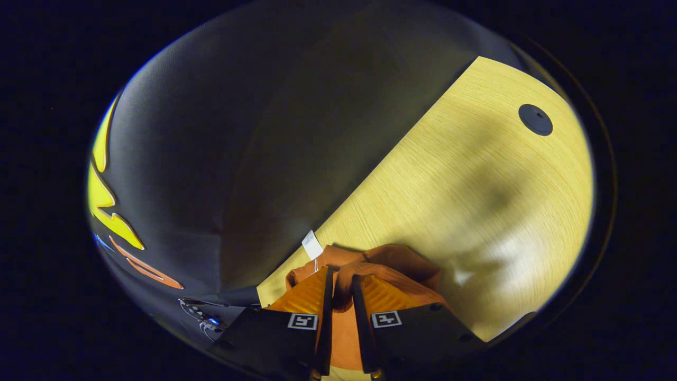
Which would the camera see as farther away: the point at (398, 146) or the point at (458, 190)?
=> the point at (398, 146)
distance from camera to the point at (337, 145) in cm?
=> about 18.5 cm
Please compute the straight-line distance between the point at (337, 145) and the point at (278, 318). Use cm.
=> about 18.4 cm
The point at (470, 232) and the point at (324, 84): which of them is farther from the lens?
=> the point at (470, 232)
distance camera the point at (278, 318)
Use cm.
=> about 5.7 cm
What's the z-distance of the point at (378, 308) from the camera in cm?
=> about 7.3 cm
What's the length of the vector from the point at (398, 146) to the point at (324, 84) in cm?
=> about 16.6 cm
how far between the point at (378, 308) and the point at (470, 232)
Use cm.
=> about 13.8 cm
